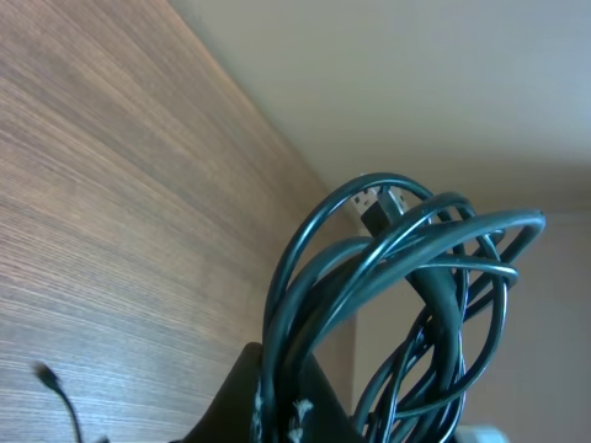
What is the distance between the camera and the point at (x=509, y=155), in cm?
About 73.0 centimeters
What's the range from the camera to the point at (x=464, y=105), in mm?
About 631 millimeters
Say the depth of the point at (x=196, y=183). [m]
About 0.517 meters
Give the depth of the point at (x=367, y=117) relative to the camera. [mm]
About 681 millimeters
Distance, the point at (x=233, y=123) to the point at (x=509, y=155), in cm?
About 49.7 centimeters
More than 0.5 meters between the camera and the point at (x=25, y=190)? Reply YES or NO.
NO
